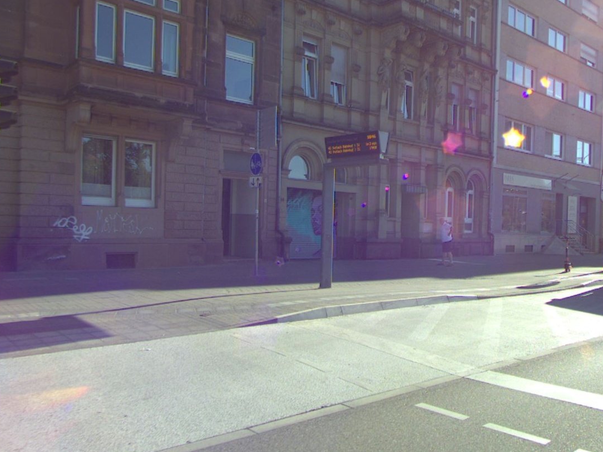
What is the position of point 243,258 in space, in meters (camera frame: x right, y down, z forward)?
(-1.88, 1.02, 18.04)

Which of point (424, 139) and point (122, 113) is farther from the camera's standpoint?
point (424, 139)

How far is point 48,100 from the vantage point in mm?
13880

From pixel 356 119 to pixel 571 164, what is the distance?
18649mm

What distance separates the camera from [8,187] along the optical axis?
13704 mm

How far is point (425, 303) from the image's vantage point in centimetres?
1035

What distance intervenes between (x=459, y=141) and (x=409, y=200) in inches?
173

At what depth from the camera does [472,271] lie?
18083 mm

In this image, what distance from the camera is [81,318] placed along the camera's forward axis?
8.03 meters

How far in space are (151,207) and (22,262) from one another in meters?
3.61

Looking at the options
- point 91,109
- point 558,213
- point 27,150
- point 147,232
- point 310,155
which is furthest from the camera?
point 558,213

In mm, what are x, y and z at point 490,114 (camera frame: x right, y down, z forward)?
(9544, -5418, 27611)

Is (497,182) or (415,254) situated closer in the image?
(415,254)

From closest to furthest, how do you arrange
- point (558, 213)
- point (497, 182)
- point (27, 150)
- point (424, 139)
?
point (27, 150) → point (424, 139) → point (497, 182) → point (558, 213)

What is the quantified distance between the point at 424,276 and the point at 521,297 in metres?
4.24

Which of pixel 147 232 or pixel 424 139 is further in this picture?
pixel 424 139

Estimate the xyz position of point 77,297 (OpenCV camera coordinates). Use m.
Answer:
(-3.93, 1.21, 9.78)

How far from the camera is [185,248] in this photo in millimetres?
16391

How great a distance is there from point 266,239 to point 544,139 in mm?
20220

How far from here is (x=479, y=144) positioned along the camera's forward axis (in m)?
27.0

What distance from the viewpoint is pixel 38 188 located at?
45.6ft

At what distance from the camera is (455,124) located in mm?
26539

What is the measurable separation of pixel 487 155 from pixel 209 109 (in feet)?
50.7
